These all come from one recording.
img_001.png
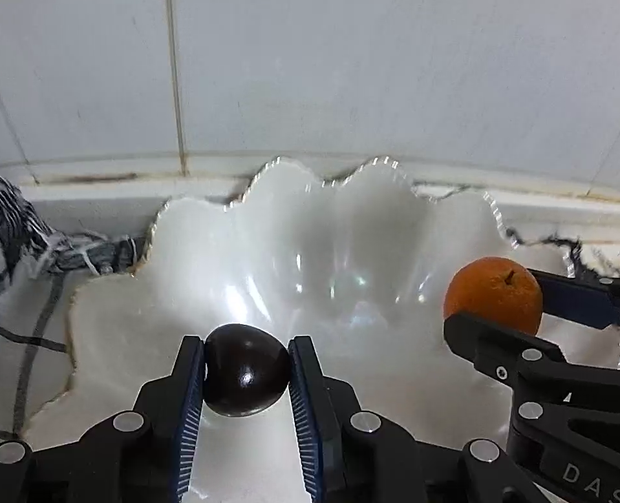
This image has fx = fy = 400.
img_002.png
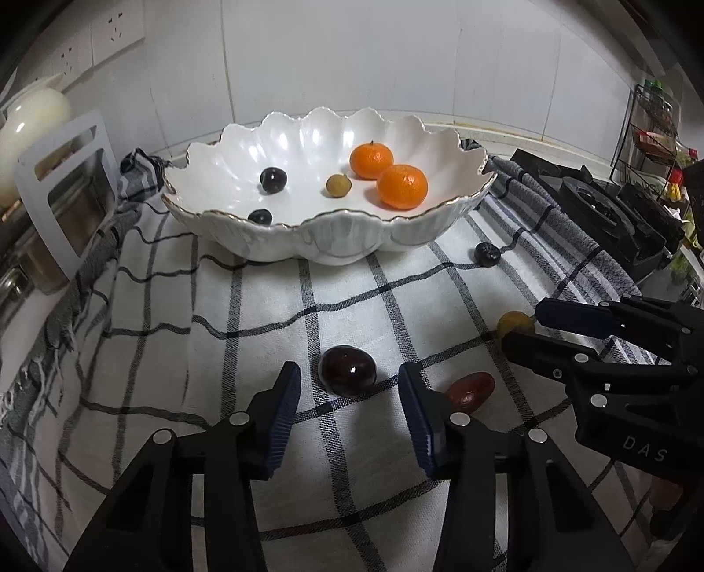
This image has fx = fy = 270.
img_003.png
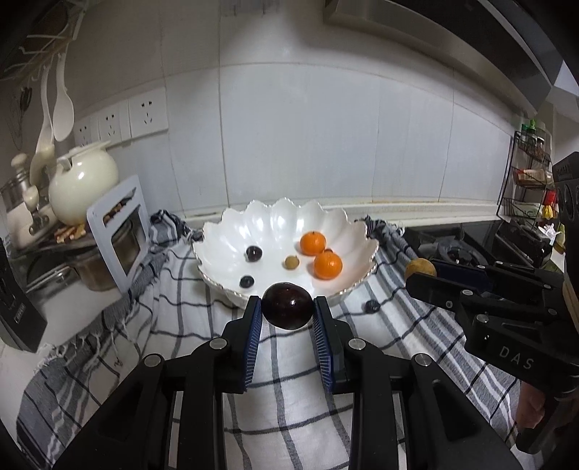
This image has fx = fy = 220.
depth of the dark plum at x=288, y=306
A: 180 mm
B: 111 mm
B
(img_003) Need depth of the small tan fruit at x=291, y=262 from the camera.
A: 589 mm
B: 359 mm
B
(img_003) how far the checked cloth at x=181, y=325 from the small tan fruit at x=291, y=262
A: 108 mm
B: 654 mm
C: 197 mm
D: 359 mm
C
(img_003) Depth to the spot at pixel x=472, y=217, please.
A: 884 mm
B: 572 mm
B
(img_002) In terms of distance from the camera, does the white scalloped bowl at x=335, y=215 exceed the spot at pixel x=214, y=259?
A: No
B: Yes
A
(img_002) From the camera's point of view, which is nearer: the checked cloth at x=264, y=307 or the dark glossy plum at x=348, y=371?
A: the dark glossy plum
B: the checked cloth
A
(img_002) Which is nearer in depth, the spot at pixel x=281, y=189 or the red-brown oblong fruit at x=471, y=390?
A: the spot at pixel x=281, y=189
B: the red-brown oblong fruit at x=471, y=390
B
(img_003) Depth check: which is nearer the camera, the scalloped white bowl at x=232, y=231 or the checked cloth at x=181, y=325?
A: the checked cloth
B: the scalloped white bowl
A
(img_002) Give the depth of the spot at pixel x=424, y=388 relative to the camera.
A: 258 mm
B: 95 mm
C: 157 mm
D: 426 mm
B
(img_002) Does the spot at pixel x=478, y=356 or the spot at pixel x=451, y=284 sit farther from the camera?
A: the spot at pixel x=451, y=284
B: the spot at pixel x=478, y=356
A
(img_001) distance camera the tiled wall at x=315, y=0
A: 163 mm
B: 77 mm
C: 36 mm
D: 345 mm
A
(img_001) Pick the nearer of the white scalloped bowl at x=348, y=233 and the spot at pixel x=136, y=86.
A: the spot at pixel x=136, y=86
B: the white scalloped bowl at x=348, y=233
A
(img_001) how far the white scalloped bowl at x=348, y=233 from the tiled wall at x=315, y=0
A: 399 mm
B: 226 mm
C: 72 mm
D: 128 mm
D
